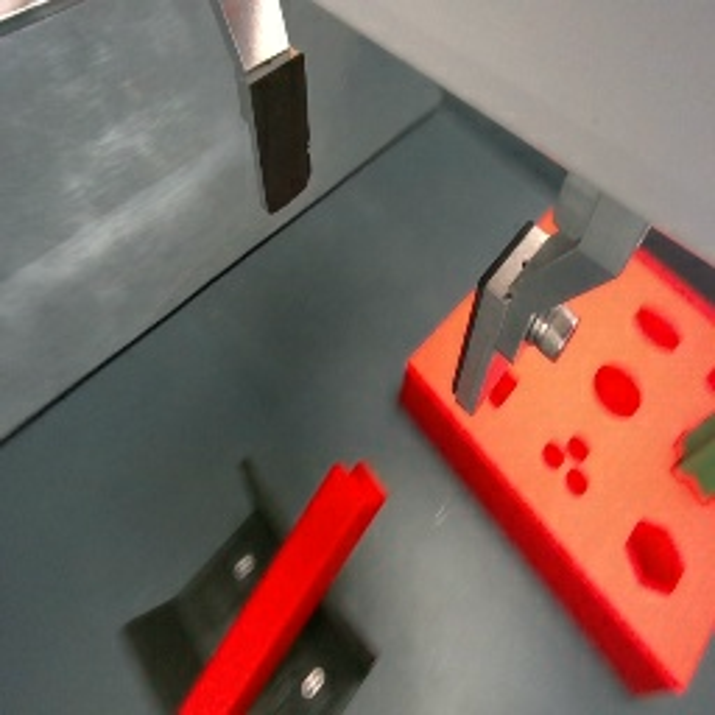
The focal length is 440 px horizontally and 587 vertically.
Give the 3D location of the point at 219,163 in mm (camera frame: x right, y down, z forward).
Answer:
(-126, -141, 420)

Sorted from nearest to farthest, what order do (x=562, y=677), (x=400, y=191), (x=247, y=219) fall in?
(x=562, y=677) → (x=247, y=219) → (x=400, y=191)

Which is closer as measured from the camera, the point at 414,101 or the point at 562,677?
the point at 562,677

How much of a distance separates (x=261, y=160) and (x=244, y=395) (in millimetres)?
255

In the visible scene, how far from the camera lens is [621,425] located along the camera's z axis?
1.067 feet

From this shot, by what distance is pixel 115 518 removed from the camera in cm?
33.1

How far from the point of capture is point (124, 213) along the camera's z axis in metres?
0.381

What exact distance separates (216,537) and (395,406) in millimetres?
166

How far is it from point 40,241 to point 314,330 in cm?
23.3

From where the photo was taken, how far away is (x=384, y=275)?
44.1cm

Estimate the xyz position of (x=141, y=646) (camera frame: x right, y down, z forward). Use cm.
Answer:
(-12.8, 13.4, 26.6)

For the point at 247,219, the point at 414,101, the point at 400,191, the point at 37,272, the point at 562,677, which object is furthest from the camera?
the point at 414,101

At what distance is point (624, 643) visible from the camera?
0.279m

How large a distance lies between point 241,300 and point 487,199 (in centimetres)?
28.6

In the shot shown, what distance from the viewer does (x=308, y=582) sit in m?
0.224

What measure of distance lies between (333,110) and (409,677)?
0.417 metres

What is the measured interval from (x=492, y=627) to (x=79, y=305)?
0.381 metres

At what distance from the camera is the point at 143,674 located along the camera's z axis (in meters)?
0.257

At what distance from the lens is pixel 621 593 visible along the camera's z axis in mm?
275

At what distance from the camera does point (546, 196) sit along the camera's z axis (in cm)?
49.8

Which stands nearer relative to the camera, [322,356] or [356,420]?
[356,420]

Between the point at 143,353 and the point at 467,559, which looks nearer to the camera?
the point at 467,559

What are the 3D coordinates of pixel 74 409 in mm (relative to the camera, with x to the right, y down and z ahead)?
(-234, 33, 367)
